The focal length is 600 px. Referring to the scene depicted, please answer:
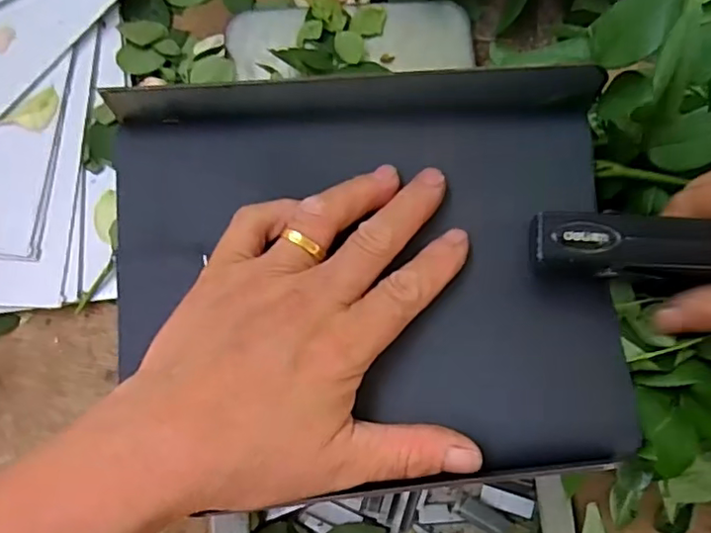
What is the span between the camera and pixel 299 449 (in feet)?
0.67

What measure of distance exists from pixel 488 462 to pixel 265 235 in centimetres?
12.8

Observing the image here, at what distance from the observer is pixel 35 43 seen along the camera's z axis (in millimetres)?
442

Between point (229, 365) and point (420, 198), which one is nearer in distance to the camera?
point (229, 365)

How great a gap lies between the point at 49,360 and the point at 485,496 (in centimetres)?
29.7

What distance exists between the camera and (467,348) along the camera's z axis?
24.8 centimetres

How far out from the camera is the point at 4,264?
0.41 meters

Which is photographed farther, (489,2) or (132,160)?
(489,2)

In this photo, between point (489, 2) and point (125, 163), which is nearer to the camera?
point (125, 163)

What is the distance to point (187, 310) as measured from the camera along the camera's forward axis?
0.24m

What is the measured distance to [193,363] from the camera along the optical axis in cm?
21.8

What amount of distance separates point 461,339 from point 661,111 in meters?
0.14

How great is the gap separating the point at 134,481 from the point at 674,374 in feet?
0.70

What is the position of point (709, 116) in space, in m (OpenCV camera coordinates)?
(0.196, -0.082, 0.325)

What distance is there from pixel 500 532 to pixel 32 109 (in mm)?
419

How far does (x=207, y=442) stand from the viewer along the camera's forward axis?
197 mm

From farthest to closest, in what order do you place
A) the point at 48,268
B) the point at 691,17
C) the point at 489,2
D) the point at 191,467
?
the point at 489,2, the point at 48,268, the point at 691,17, the point at 191,467

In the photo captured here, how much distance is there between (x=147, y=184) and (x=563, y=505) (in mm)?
298

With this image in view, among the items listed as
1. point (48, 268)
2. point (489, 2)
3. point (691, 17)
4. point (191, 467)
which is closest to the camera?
point (191, 467)

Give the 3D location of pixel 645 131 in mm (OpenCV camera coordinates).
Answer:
(139, -64, 284)

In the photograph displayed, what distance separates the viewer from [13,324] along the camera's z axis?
41.2cm

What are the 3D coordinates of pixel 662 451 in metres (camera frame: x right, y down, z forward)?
(0.129, 0.078, 0.239)

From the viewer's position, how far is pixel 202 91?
0.888ft
